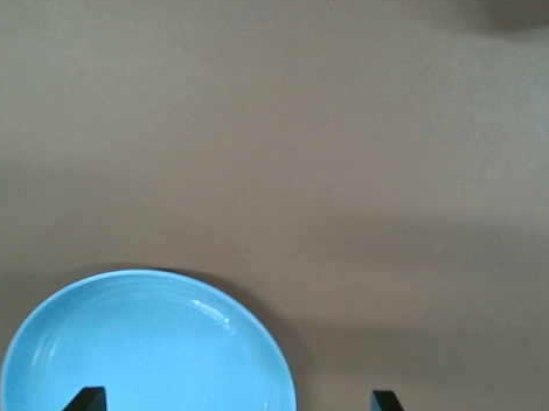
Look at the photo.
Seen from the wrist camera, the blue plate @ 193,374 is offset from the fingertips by 4.4 cm left.
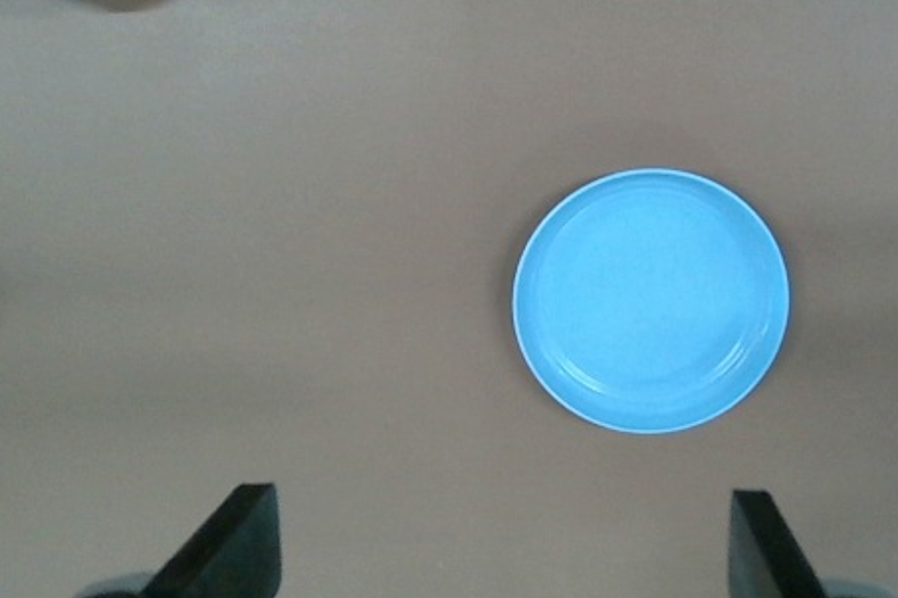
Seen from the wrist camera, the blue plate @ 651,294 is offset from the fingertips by 8.0 cm right.
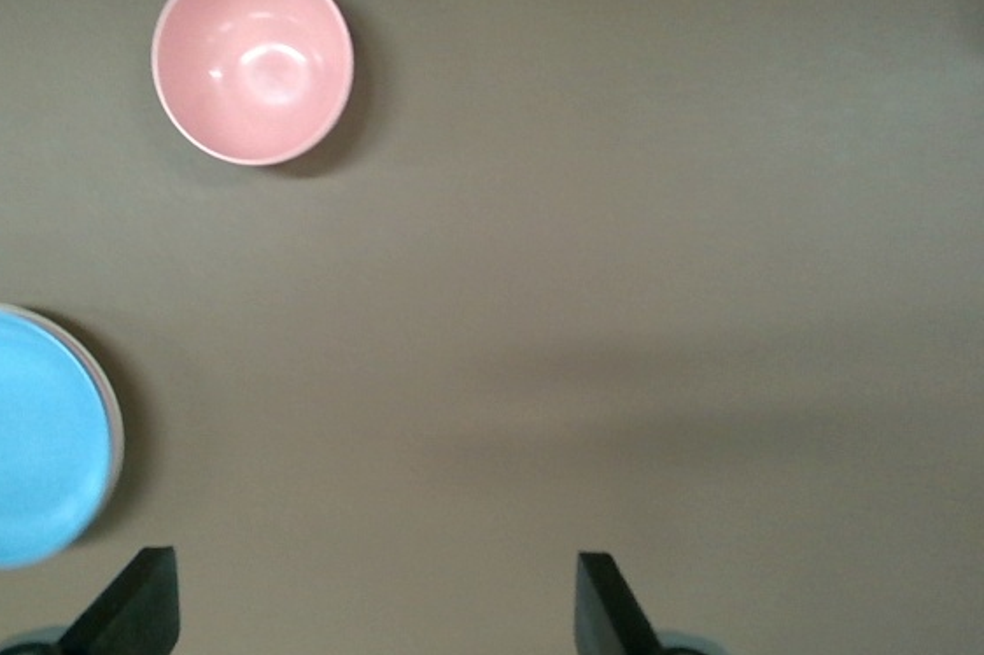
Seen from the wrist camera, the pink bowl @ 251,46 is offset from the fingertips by 11.5 cm left.
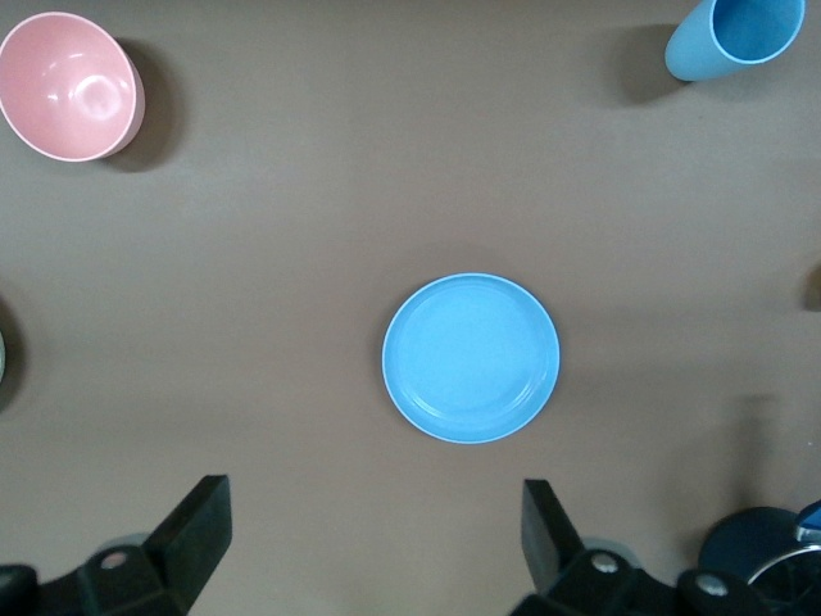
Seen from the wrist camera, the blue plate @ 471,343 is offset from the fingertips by 8.0 cm right.
